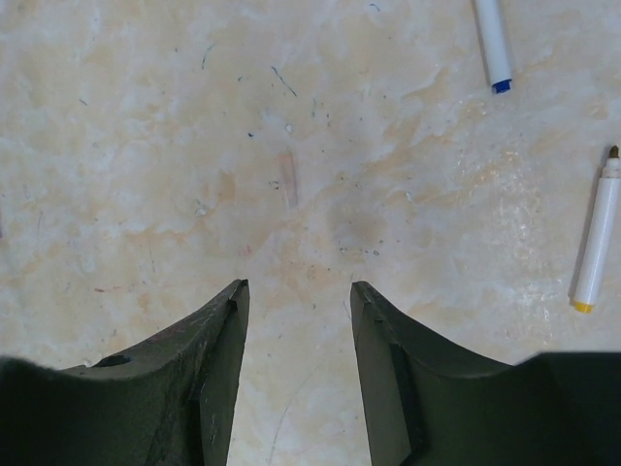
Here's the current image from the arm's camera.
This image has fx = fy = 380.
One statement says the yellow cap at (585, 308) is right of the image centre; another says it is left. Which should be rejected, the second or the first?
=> The second.
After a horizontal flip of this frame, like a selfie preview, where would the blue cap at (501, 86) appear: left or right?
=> Left.
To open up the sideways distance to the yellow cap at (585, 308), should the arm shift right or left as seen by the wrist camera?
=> Left.
